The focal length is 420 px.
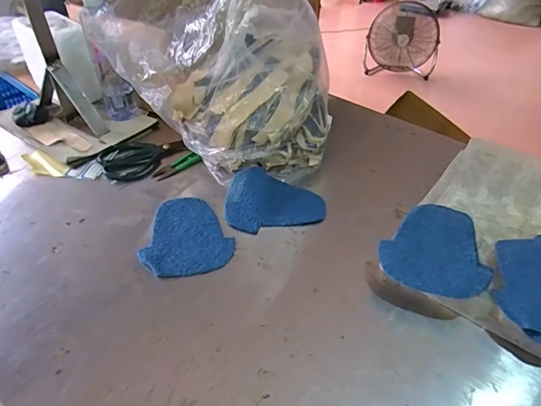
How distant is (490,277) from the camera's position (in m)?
0.49

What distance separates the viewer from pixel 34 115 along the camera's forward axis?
857mm

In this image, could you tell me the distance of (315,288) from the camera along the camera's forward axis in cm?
53.5

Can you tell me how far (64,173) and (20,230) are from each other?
0.15 metres

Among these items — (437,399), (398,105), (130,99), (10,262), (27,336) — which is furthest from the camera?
(398,105)

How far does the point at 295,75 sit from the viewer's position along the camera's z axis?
71.3 centimetres

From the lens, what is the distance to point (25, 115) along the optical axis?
847 millimetres

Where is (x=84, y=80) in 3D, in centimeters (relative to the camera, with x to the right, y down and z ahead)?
(-40.3, -26.6, 90.4)

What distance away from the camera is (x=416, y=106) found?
198.0 centimetres

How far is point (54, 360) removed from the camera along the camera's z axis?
1.507ft

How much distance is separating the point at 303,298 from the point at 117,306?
0.23m

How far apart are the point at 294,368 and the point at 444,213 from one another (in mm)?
312

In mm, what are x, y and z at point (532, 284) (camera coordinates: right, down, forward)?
(307, 96, 489)

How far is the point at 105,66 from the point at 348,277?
0.62 meters

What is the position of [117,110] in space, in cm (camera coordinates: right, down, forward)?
(-33.5, -20.1, 91.2)

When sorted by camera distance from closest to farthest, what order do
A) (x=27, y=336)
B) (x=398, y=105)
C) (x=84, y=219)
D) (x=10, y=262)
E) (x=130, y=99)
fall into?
(x=27, y=336) < (x=10, y=262) < (x=84, y=219) < (x=130, y=99) < (x=398, y=105)

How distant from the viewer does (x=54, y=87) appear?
847 mm

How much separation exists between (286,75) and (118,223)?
0.36m

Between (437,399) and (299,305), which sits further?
(299,305)

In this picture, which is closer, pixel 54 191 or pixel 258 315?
pixel 258 315

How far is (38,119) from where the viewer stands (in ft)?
2.82

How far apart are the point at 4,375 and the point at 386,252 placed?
0.46m

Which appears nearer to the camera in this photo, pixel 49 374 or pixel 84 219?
pixel 49 374
